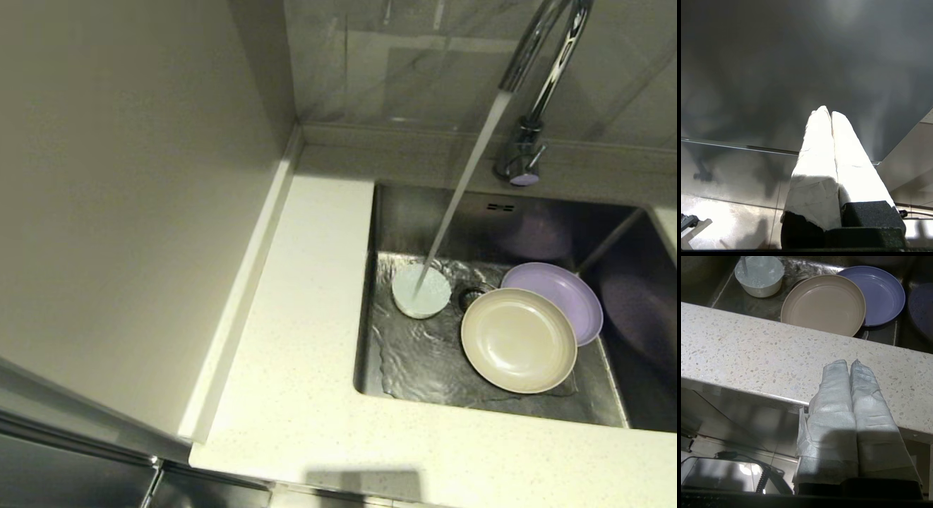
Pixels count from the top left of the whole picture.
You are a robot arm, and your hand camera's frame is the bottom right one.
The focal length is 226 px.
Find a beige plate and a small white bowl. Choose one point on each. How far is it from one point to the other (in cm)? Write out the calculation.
Beige plate: at (823, 304), depth: about 51.7 cm
Small white bowl: at (760, 274), depth: about 54.9 cm
Offset across the image: about 17.6 cm
Depth offset = 54.9 - 51.7 = 3.2 cm
Straight-line distance = sqrt(offset across the image^2 + depth offset^2) = sqrt(17.6^2 + 3.2^2) = 17.9 cm
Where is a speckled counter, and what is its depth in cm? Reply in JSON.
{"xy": [706, 350], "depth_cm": 25.4}
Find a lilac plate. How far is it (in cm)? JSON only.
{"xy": [884, 295], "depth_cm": 55.5}
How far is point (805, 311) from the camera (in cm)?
51.7
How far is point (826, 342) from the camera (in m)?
0.263
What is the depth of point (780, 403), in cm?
24.0
